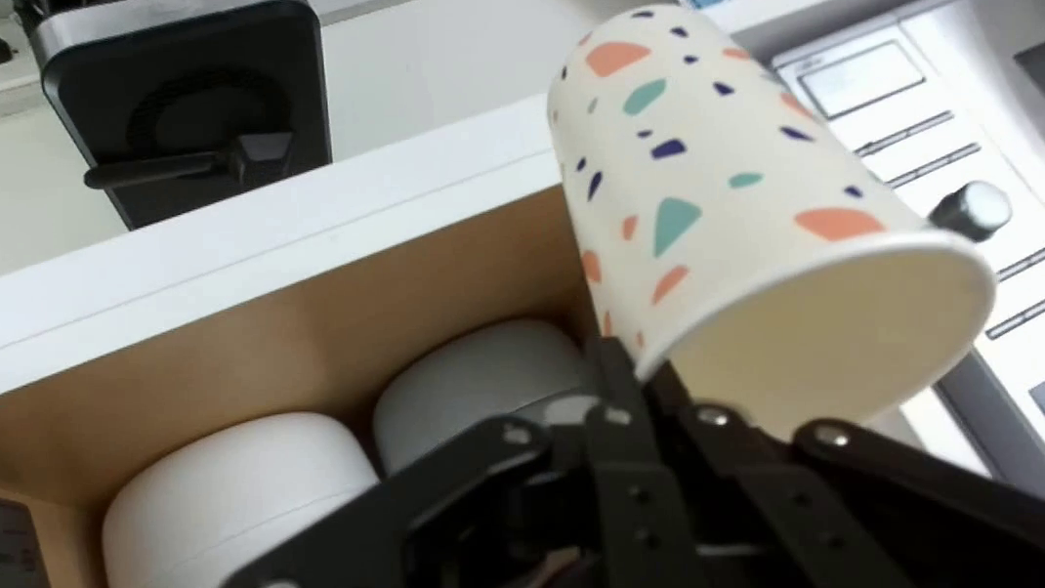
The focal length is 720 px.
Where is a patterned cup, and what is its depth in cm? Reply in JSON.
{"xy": [719, 161], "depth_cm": 15.7}
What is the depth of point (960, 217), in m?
0.34
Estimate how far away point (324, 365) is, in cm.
42.0
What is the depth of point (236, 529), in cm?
40.0
